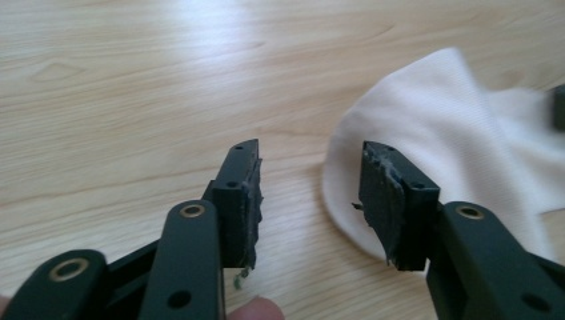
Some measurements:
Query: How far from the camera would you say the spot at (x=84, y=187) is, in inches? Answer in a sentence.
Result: Along the camera's viewing axis, the spot at (x=84, y=187) is 4.3 inches out.
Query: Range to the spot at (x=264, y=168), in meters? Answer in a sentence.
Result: The spot at (x=264, y=168) lies at roughly 0.126 meters from the camera.
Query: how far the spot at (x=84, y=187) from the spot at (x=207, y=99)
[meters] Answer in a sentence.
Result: The vector from the spot at (x=84, y=187) to the spot at (x=207, y=99) has a length of 0.063 meters.
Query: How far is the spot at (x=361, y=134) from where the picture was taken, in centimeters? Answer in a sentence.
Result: The spot at (x=361, y=134) has a depth from the camera of 10.7 centimeters.
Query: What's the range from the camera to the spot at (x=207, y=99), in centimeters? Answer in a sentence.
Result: The estimated depth of the spot at (x=207, y=99) from the camera is 13.9 centimeters.
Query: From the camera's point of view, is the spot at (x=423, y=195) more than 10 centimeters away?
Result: No.
